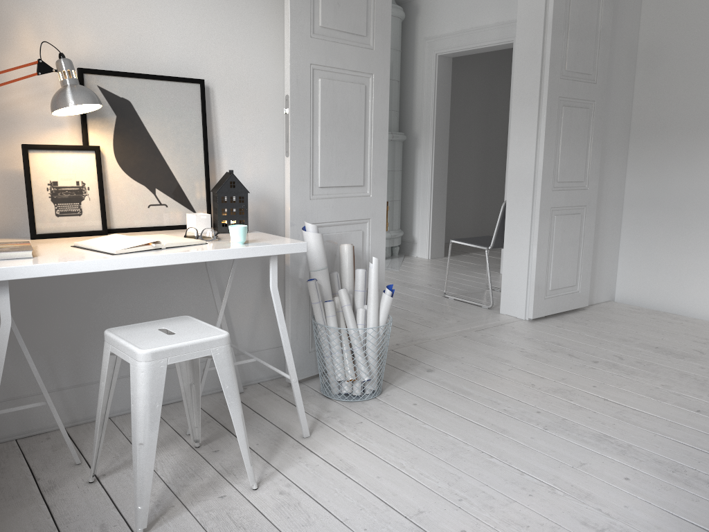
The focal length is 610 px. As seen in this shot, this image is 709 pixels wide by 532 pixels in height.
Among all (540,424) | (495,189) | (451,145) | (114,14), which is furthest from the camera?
(495,189)

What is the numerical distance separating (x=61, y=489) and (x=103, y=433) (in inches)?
8.4

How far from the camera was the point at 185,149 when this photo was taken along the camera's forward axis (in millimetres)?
2531

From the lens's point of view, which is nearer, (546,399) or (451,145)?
(546,399)

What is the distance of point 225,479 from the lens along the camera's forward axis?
2094 millimetres

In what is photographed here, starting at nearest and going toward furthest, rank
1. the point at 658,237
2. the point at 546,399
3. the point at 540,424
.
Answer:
the point at 540,424
the point at 546,399
the point at 658,237

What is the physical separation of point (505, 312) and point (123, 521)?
3.09 metres

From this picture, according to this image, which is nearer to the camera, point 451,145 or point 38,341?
point 38,341

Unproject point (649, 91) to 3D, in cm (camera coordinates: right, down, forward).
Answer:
(217, -127, 452)

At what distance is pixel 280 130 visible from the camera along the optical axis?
2854 mm

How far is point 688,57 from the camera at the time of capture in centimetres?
428

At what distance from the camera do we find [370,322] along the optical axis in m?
2.84

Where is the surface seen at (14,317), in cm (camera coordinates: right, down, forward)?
(-127, 20, 229)

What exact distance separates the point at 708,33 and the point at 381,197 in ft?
9.01

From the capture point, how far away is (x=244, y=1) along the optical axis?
2656 mm

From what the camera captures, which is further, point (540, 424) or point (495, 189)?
point (495, 189)

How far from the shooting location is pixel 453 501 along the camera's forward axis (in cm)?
197

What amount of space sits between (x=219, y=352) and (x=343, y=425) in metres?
0.81

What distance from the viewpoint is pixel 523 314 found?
4221 millimetres

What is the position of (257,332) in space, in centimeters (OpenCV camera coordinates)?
(-47, 33, 294)

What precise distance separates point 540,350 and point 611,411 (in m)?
0.85

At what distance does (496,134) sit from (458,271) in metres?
3.02

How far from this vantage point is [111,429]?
244cm
